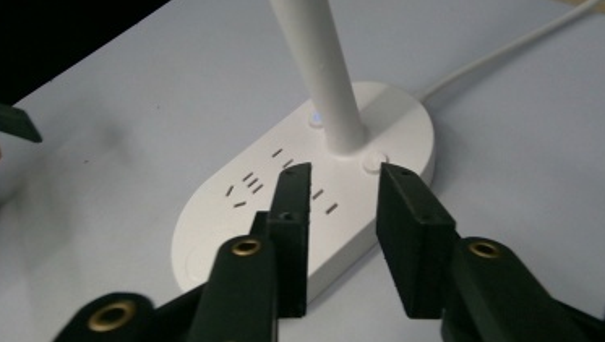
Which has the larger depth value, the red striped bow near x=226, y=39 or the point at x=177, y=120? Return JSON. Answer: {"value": null}
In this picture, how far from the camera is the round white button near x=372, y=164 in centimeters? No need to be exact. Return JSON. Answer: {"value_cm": 20}
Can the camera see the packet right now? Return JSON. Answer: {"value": false}
